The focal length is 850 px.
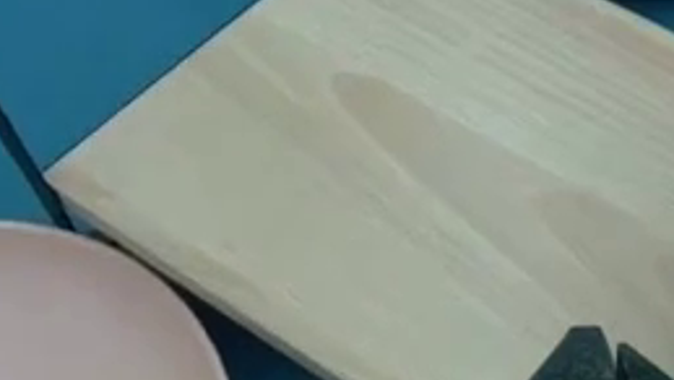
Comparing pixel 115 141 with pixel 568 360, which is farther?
pixel 115 141

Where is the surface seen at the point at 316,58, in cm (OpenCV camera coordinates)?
(-0.6, -4.9, 33.0)

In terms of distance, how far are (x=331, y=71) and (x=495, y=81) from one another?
2.42 inches

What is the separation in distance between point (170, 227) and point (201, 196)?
0.015 meters

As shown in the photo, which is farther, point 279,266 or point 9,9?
point 9,9

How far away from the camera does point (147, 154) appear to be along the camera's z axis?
0.312 m

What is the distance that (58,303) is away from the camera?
313mm

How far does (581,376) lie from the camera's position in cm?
8.5

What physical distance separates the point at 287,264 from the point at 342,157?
4.5 centimetres

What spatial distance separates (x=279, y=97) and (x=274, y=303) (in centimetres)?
8.4

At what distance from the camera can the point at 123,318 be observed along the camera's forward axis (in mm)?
304

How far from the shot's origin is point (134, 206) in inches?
11.79

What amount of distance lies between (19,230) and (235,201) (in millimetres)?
76

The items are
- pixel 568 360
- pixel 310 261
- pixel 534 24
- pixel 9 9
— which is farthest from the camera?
pixel 9 9

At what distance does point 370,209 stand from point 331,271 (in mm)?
27

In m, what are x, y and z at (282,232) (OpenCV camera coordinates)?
(-0.016, 0.014, 0.287)

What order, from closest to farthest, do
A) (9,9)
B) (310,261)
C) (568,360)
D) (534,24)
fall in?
(568,360) → (310,261) → (534,24) → (9,9)

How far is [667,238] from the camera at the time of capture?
27.2 centimetres

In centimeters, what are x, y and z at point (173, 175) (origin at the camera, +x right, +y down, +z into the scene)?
(-5.3, -0.5, 30.5)

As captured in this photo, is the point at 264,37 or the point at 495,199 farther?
the point at 264,37

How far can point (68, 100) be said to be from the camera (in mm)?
383

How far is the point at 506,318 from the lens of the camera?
0.855 feet

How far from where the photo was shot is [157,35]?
0.402 meters
